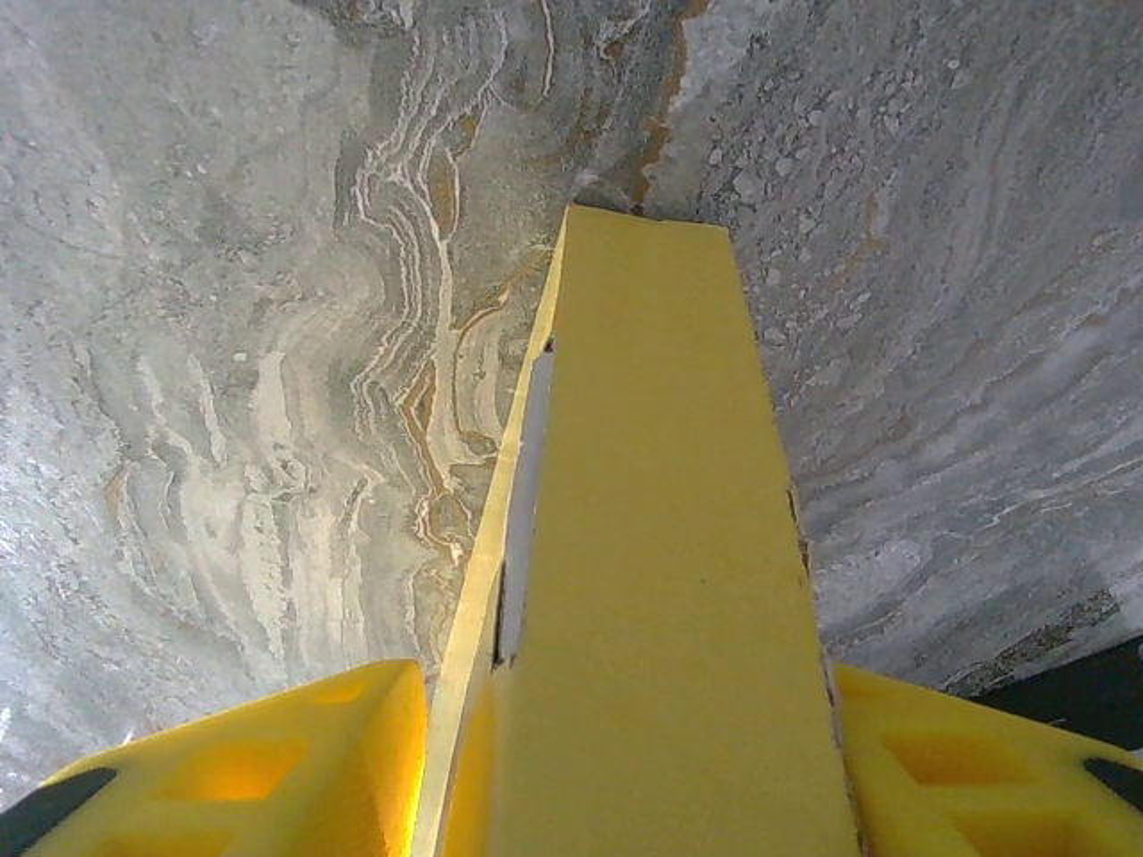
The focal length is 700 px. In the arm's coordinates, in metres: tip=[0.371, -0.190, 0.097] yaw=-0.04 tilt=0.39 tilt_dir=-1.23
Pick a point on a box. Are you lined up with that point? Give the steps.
Box: at (652, 536)
Spot straight below the gripper: (530, 321)
Gap right in the picture ≈ 0.008 m
Gap up in the picture ≈ 0.026 m, ignoring height (the point only appears below the landing spot because of the viewpoint)
Picture right, in the arm's axes = (cos(yaw), sin(yaw)) = (cos(-0.04), sin(-0.04)) = (0.999, -0.040)
Picture up, in the arm's axes = (-sin(yaw), cos(yaw)) = (0.040, 0.999)
Move = gap right × picture right + gap up × picture up = 0.008 × (0.999, -0.040) + 0.026 × (0.040, 0.999) = (0.009, 0.026) m
Target = tip + move = (0.371, -0.190) + (0.009, 0.026) = (0.380, -0.164) m
Distance to move = √(0.009² + 0.026²) = 0.028 m
Lined up (within 0.02 m)? 0.028 ≥ 0.02, so no
